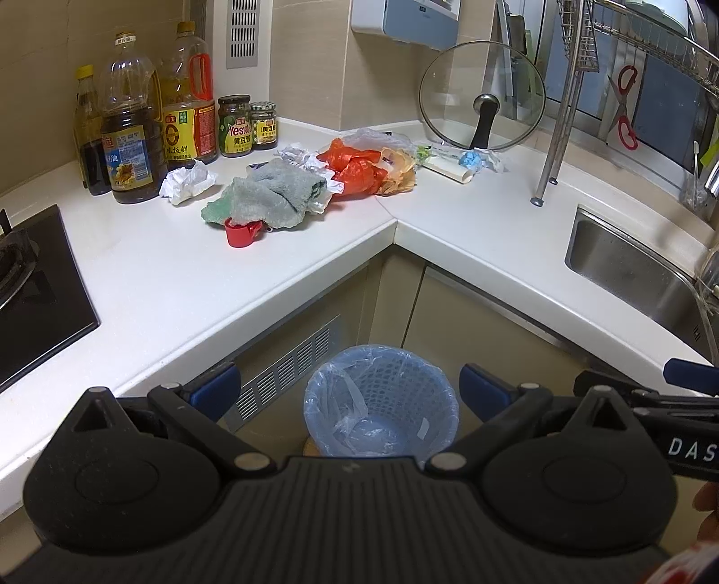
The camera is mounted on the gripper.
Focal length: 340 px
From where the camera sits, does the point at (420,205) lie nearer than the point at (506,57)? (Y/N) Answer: Y
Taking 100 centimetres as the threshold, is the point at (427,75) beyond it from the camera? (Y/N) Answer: N
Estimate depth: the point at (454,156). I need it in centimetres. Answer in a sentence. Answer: As far as I can tell, the point at (454,156) is 66.8 centimetres from the camera.
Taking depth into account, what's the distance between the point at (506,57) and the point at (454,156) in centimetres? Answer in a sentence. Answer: The direct distance between the point at (506,57) and the point at (454,156) works out to 39.4 centimetres.
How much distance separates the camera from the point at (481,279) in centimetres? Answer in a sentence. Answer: The depth at the point at (481,279) is 40.3 centimetres.
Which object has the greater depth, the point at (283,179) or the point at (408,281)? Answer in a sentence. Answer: Between the point at (283,179) and the point at (408,281), the one lying at greater depth is the point at (408,281).
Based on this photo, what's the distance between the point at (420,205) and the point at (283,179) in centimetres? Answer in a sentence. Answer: The 3D distance between the point at (420,205) and the point at (283,179) comes to 22.1 centimetres.
